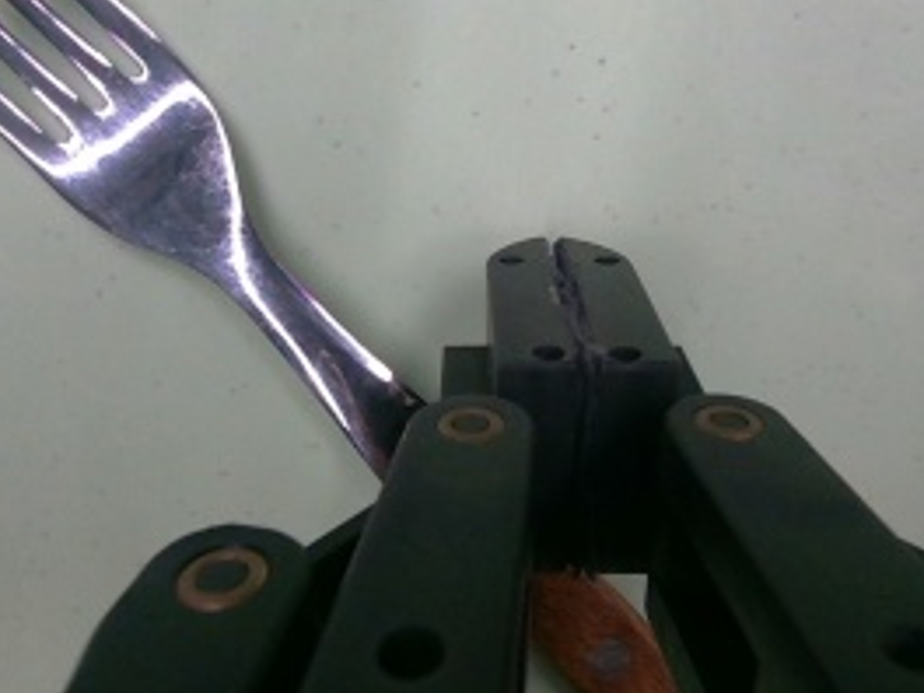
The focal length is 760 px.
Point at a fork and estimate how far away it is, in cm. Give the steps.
Pixel: (120, 145)
Opposite edges: (70, 203), (190, 76)
Apparent span = sqrt((190 - 70)^2 + (203 - 76)^2) = 175 px
Actual span ≈ 2.4 cm
Distance = focal length * actual span / apparent span = 760 * 2.4 / 175 = 10.4 cm
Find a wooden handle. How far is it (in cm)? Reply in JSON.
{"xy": [589, 628], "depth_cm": 10.4}
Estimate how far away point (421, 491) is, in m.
0.065
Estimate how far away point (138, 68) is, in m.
0.103
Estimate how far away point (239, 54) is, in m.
0.104
